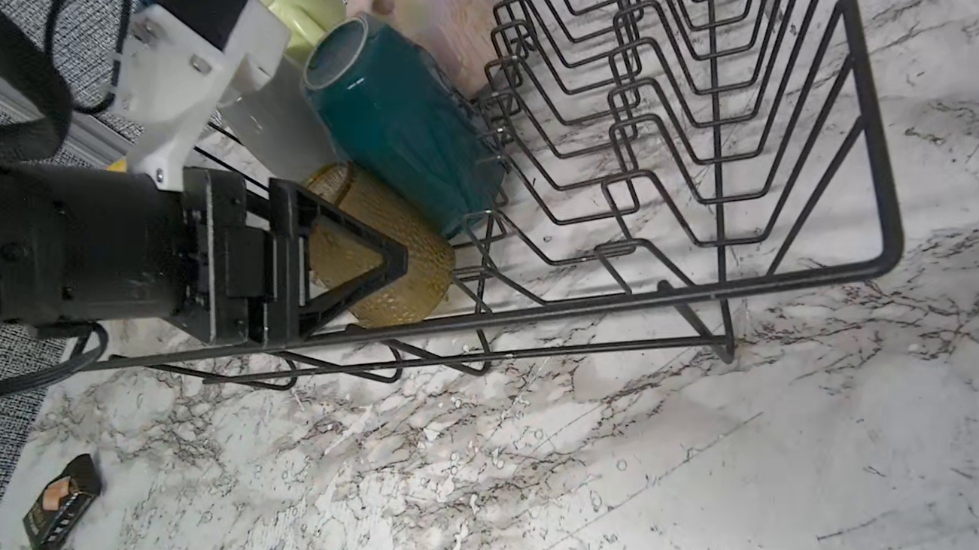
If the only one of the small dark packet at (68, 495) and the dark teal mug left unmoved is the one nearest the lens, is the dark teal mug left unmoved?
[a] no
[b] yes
b
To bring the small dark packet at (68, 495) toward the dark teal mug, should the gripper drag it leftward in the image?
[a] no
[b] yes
a
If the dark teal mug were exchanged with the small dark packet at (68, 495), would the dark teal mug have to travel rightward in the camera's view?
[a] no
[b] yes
a
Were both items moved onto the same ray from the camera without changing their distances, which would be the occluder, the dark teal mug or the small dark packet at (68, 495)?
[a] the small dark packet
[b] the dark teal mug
b
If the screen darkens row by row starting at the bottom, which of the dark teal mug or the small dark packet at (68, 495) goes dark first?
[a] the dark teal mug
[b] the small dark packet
b
